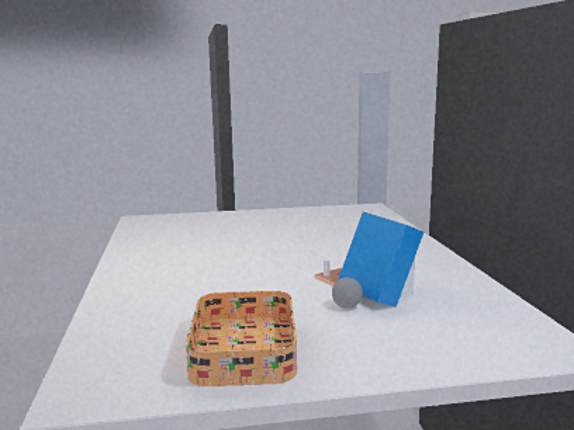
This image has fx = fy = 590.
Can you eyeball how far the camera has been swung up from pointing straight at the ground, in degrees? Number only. 77
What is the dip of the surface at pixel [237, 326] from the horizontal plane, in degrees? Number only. 0
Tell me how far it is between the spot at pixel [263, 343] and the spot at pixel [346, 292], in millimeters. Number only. 193
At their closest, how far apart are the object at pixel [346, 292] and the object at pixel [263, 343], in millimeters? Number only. 95
